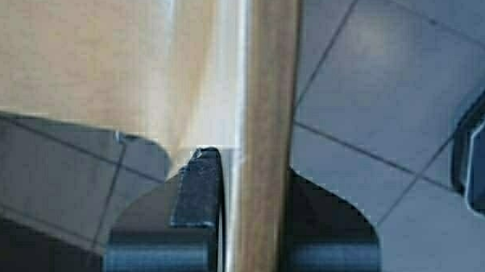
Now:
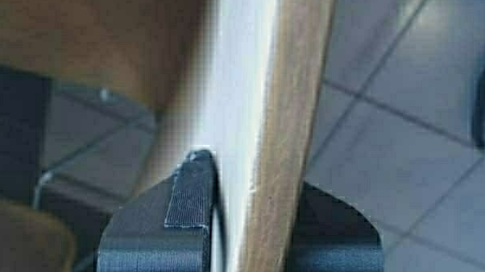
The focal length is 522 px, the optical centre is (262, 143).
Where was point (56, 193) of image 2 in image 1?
[49, 234]
